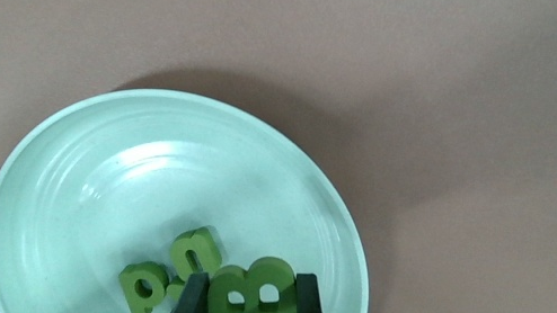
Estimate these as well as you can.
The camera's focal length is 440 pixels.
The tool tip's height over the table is 6.9 centimetres.
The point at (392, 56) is 0.0 centimetres above the table.
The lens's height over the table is 21.1 centimetres.
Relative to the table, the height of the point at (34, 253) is 1.5 centimetres.
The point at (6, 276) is 2.5 centimetres above the table.
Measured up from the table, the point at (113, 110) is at 2.0 centimetres.
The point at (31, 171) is 2.1 centimetres above the table.
